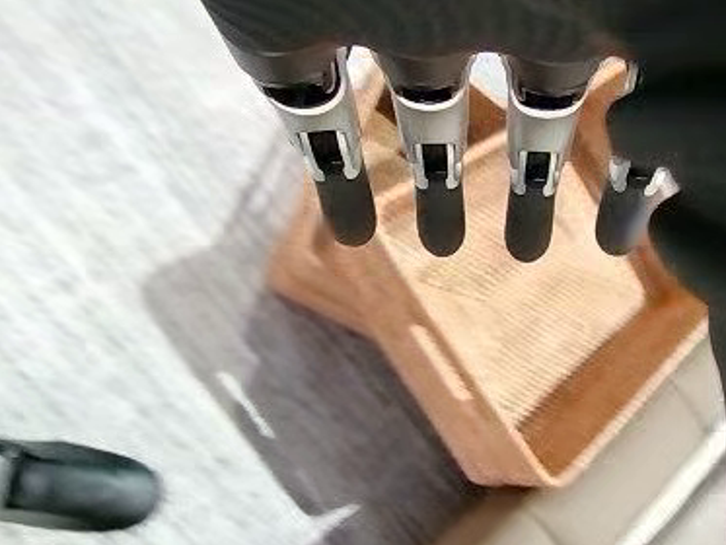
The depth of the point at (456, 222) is 0.18 m.
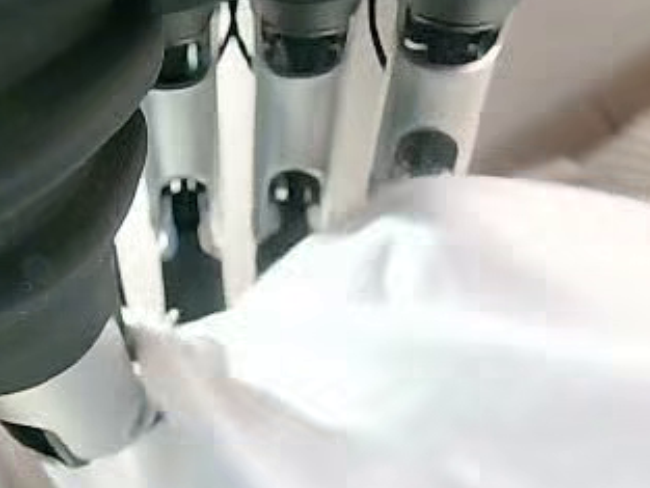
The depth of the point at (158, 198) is 0.15 m.
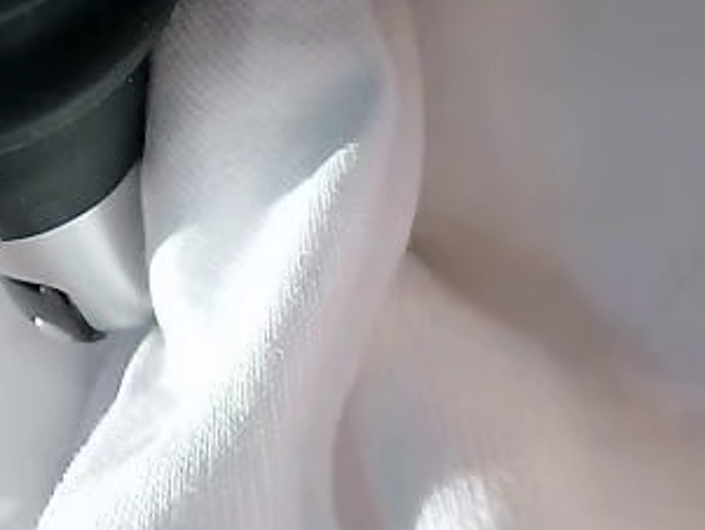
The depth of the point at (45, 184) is 0.06 m.
